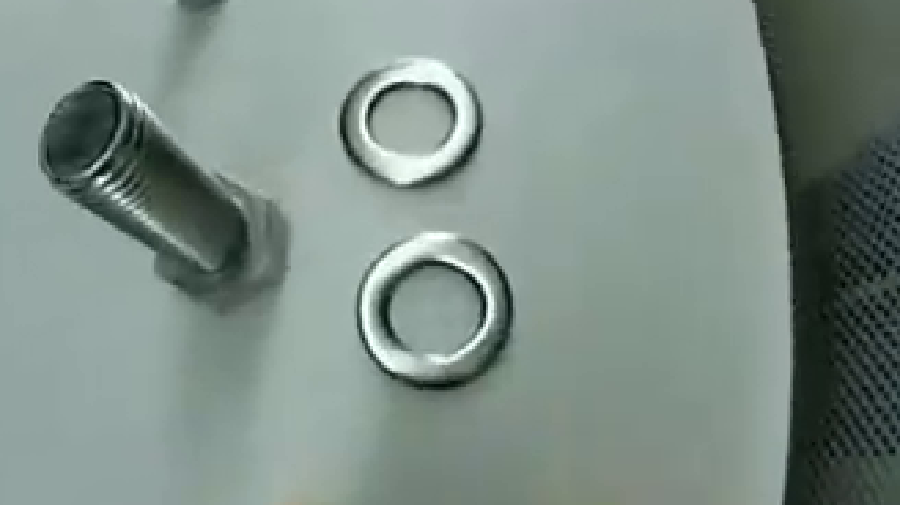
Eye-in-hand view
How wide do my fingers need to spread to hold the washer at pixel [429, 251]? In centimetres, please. about 3.7 centimetres
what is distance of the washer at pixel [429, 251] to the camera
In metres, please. about 0.140 metres
